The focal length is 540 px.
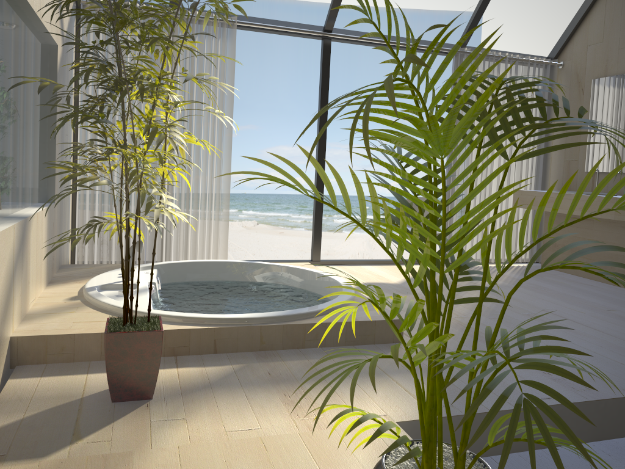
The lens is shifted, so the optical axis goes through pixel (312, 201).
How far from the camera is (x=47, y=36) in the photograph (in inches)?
122

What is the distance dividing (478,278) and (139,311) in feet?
5.84

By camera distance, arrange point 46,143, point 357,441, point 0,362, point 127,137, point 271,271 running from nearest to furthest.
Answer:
point 357,441
point 0,362
point 46,143
point 271,271
point 127,137

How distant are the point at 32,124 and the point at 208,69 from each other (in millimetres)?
1857

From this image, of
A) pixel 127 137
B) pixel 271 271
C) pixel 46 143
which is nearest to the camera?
pixel 46 143

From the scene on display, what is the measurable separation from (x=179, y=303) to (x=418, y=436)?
5.98 feet

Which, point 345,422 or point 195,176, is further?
point 195,176

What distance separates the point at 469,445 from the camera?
0.81 m

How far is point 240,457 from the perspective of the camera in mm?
1628

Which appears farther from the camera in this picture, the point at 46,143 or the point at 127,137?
the point at 127,137

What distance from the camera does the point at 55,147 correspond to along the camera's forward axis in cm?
335

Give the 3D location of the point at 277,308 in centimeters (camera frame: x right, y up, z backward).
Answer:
(-21, -65, -331)

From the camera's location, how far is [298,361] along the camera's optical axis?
8.10ft

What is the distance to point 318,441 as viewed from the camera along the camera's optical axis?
1747mm

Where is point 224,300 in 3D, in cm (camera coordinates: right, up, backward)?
(-56, -62, -344)

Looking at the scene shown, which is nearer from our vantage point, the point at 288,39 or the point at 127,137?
the point at 127,137

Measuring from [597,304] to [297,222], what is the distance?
38.7ft

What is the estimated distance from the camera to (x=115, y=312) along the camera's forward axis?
2652 mm

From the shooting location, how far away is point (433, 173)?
903 millimetres

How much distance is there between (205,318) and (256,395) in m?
0.58

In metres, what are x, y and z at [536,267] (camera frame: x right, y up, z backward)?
(2.27, -0.66, -5.47)

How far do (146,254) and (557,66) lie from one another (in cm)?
439

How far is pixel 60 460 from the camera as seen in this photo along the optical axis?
5.15 ft
